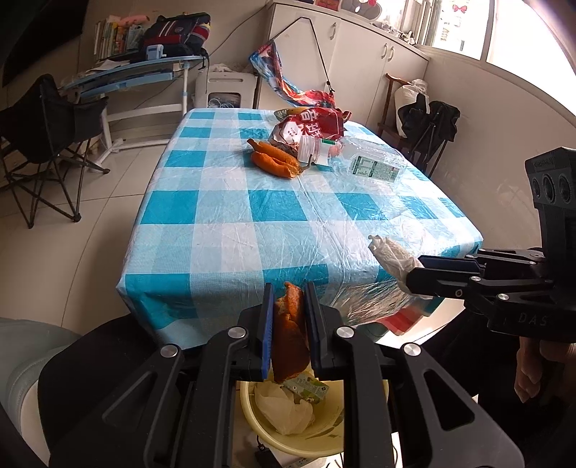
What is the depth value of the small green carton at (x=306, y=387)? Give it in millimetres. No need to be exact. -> Roughly 413 mm from the viewpoint.
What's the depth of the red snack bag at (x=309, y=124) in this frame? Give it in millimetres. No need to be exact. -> About 331 mm.
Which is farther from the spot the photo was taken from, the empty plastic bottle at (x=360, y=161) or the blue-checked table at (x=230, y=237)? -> My answer is the empty plastic bottle.
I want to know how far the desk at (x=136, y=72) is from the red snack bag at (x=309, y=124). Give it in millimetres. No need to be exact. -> Best guess: 1095 mm.
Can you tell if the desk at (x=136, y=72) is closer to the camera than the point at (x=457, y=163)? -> Yes
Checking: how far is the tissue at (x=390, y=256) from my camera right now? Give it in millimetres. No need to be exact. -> The depth is 138 mm.
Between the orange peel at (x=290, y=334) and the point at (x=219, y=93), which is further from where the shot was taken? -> It's the point at (x=219, y=93).
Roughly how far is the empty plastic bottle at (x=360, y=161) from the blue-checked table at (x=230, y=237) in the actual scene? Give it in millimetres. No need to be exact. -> roughly 204 mm
